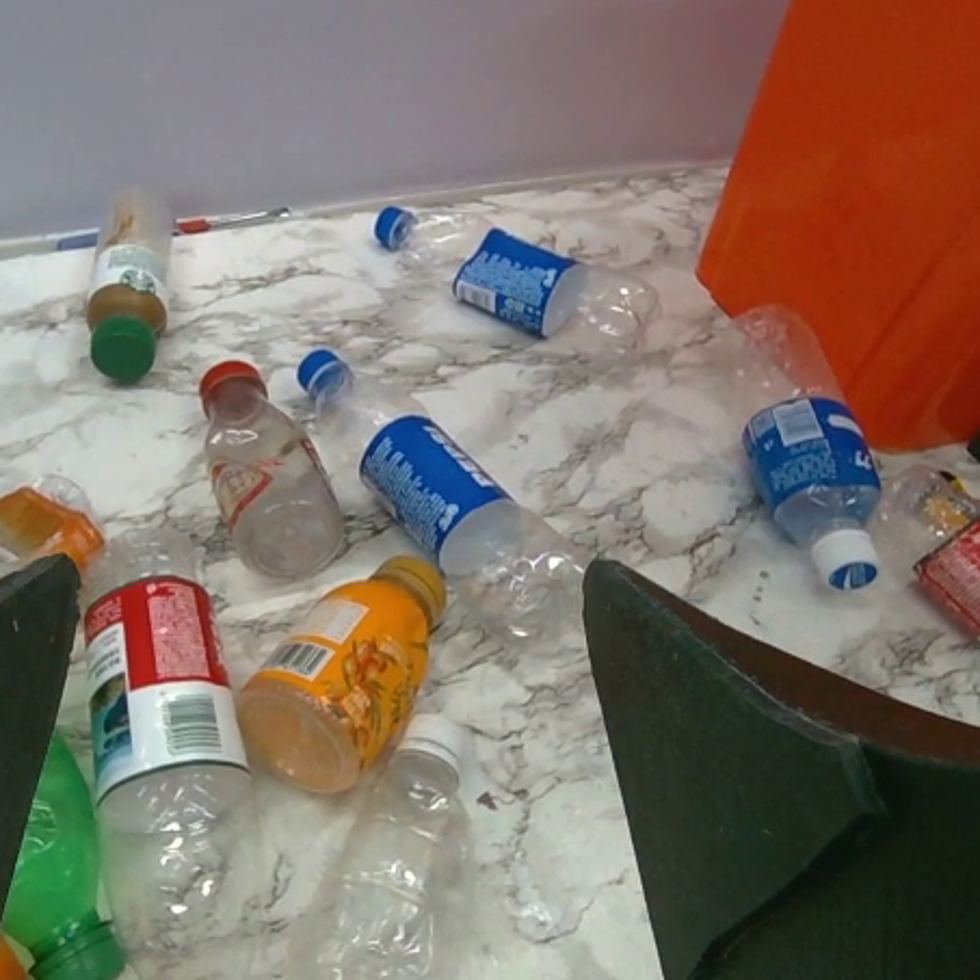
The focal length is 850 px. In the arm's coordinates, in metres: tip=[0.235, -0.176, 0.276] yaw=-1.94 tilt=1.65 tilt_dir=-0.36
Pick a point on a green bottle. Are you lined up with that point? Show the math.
Green bottle: pixel (50, 905)
Going straight down, the gripper lands at: (293, 979)
Gap right in the picture ≈ -0.092 m
Gap up in the picture ≈ 0.014 m
Picture right, in the arm's axes = (cos(yaw), sin(yaw)) = (cos(-1.94), sin(-1.94)) = (-0.361, -0.933)
Picture up, in the arm's axes = (-sin(yaw), cos(yaw)) = (0.933, -0.361)
Move = gap right × picture right + gap up × picture up = -0.092 × (-0.361, -0.933) + 0.014 × (0.933, -0.361) = (0.046, 0.081) m
Goal = tip + move = (0.235, -0.176) + (0.046, 0.081) = (0.281, -0.095) m
Length of the move = √(0.046² + 0.081²) = 0.093 m
Lined up (within 0.02 m)? 0.093 ≥ 0.02, so no
